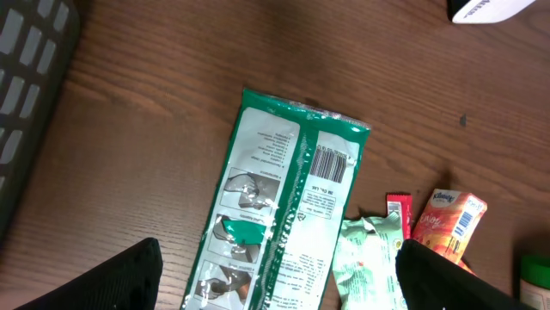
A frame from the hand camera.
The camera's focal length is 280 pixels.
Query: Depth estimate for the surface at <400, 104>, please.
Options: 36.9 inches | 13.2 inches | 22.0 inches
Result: 13.2 inches
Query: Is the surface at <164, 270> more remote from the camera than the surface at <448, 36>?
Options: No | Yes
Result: No
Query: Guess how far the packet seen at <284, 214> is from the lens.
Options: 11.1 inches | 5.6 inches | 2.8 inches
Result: 11.1 inches
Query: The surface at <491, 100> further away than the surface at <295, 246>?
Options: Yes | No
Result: Yes
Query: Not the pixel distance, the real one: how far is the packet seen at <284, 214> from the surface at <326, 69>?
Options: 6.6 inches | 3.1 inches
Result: 6.6 inches
